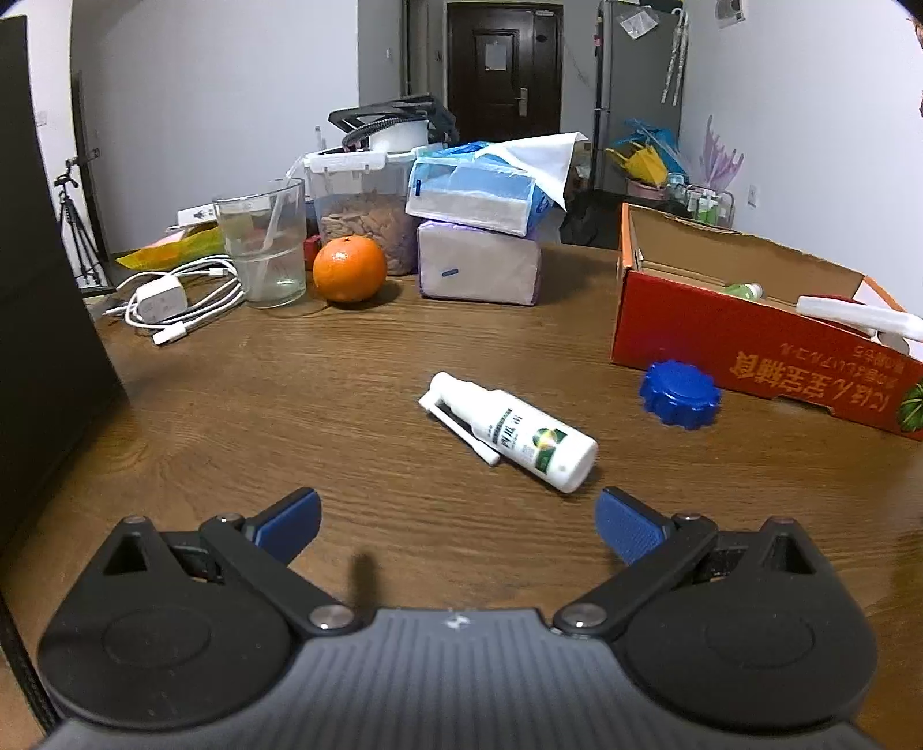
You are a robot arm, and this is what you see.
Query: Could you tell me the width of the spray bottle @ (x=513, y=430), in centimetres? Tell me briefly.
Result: The spray bottle @ (x=513, y=430) has a width of 3.7 centimeters.
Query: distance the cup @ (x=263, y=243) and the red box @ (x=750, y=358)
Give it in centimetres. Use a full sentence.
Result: In the real scene, the cup @ (x=263, y=243) and the red box @ (x=750, y=358) are separated by 40.0 centimeters, point to point.
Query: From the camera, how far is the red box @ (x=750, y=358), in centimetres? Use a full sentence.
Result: In this image, the depth of the red box @ (x=750, y=358) is roughly 24.7 centimeters.
